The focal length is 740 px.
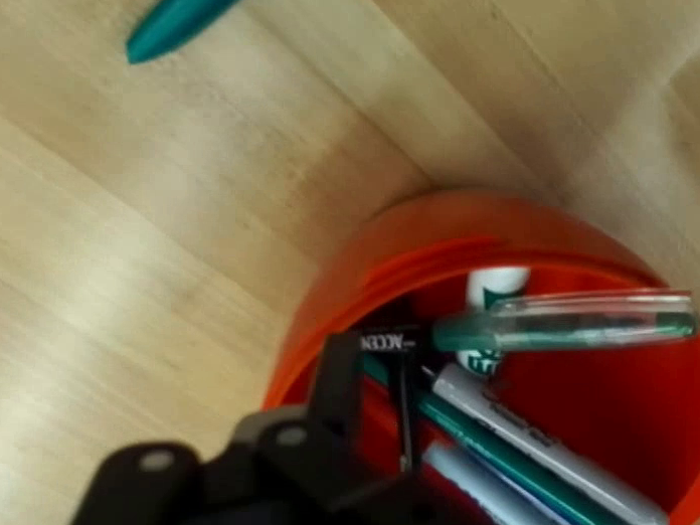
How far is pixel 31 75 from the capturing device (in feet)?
0.769

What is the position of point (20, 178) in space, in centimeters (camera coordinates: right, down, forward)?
(-10.5, -2.7, 25.2)

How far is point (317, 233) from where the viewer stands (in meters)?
0.264

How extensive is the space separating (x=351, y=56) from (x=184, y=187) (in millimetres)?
71

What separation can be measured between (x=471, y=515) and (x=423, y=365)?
0.151 meters

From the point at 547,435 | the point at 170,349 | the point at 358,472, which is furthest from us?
the point at 170,349

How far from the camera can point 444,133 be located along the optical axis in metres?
0.245

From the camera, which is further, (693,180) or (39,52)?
(693,180)

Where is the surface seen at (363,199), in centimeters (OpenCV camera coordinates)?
(0.5, -2.2, 25.7)

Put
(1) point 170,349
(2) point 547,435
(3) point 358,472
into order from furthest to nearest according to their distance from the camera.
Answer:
(1) point 170,349
(2) point 547,435
(3) point 358,472

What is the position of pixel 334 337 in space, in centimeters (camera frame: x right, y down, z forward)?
(-0.3, 1.5, 15.0)

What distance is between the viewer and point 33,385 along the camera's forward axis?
298 mm

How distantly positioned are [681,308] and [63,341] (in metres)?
0.219

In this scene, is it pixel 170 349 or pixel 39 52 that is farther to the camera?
pixel 170 349

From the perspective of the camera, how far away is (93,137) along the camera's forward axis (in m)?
0.245

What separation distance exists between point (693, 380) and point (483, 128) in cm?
10.4

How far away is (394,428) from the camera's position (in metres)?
0.258

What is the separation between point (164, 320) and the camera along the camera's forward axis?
11.14 inches

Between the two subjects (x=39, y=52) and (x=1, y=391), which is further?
(x=1, y=391)

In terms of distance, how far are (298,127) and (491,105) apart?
63 mm

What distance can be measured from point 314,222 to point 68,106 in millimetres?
84

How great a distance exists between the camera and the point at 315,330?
185 millimetres

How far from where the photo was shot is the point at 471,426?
0.232 metres
